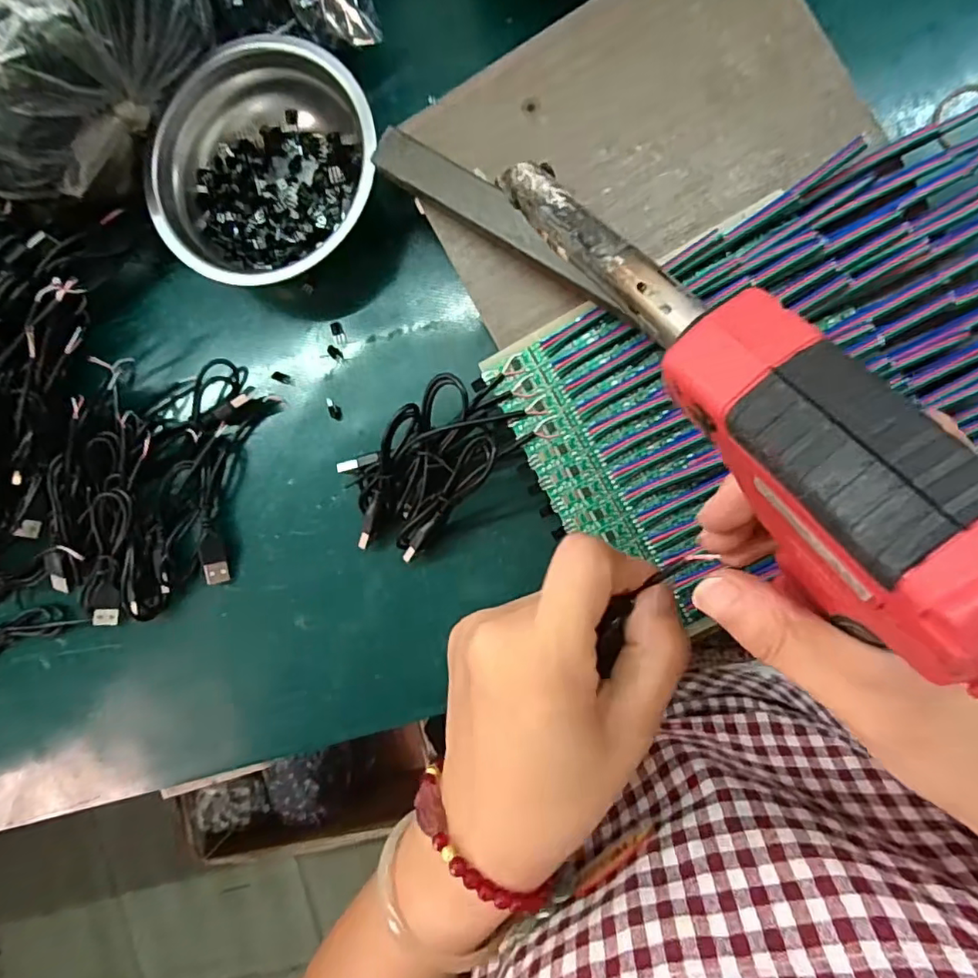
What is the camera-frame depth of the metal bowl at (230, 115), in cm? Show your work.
Opposite edges: (259, 34), (257, 288)
Physical size across the view ≈ 14.3 cm
Apparent size = √((259 − 257)² + (288 − 34)²) = 254 px
Focal length ≈ 570 px
Depth = focal length × physical size / apparent size = 570 × 14.3 / 254 = 32.1 cm
